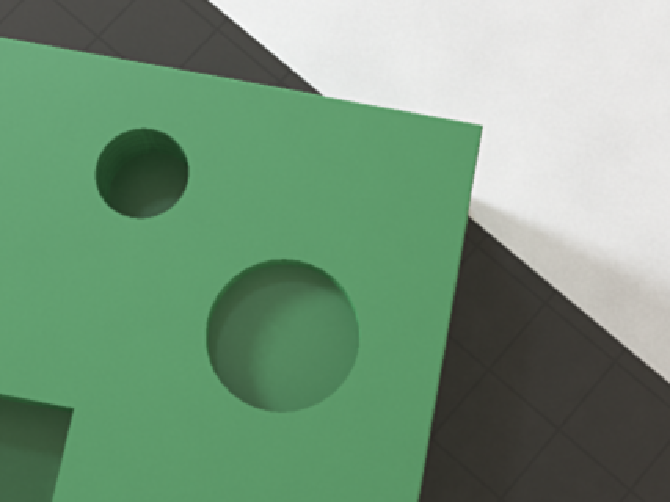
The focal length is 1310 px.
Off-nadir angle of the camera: 13 deg
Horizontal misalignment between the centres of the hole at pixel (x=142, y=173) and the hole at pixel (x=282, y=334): 2 in
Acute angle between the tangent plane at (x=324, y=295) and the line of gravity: 90 deg
